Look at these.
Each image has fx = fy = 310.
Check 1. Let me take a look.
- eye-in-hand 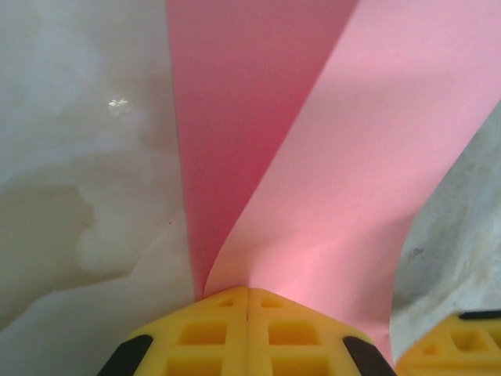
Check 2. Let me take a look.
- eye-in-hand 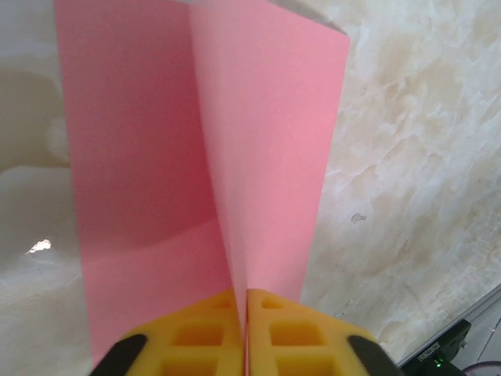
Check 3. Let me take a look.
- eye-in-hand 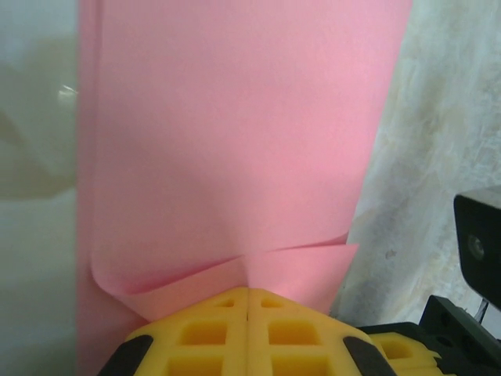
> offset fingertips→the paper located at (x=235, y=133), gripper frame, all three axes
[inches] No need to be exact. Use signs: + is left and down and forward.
0, -2, 0
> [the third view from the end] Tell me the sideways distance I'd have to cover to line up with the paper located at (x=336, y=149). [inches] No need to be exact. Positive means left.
-1
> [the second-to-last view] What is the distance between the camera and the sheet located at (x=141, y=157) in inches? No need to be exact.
4
